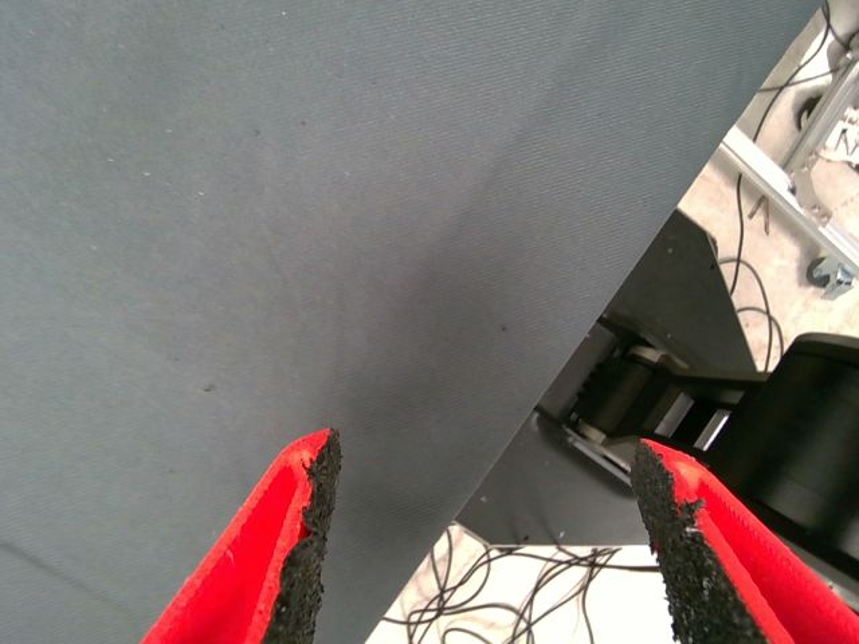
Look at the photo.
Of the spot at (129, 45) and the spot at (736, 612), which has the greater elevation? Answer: The spot at (736, 612).
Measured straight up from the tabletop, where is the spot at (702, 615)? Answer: Approximately 10.4cm.
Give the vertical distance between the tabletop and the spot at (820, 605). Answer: Approximately 11.4cm.
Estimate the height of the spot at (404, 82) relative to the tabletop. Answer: Approximately 0.0cm.
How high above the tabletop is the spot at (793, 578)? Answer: Approximately 11.1cm.
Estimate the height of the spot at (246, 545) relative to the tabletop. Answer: Approximately 9.4cm.
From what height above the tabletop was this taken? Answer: Approximately 16.4cm.
